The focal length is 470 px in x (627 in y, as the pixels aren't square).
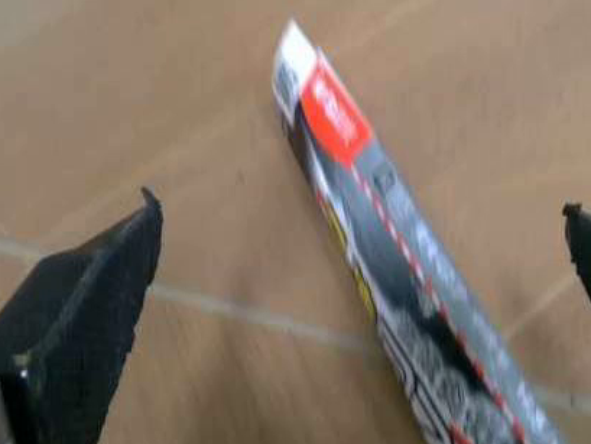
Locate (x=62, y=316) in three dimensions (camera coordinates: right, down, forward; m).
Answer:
(-0.039, 0.012, 0.079)

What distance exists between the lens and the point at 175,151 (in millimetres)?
239

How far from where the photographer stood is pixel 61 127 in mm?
261

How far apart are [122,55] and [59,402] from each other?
234 millimetres

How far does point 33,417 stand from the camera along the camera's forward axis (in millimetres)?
71

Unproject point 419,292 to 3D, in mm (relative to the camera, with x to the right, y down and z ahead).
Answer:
(44, 19, 163)

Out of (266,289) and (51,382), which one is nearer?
(51,382)

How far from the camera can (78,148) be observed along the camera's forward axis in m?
0.252

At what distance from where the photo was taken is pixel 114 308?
9.4 centimetres

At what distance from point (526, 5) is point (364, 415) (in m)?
0.190

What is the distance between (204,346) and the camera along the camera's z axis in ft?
0.624

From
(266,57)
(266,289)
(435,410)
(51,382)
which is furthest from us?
(266,57)

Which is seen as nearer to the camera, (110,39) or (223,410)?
(223,410)

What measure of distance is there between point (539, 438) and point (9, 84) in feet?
1.012

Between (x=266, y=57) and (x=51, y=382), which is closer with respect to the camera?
(x=51, y=382)

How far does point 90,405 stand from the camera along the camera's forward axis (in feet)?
0.280

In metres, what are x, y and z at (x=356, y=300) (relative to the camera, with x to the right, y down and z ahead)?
(0.025, 0.024, 0.189)

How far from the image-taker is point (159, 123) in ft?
0.820

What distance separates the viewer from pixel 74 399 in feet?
0.263

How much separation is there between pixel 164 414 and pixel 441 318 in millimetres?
107

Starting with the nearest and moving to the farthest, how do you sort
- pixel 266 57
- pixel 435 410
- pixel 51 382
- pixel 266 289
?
1. pixel 51 382
2. pixel 435 410
3. pixel 266 289
4. pixel 266 57

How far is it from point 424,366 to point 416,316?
0.013 metres

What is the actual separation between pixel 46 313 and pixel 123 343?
0.020 metres
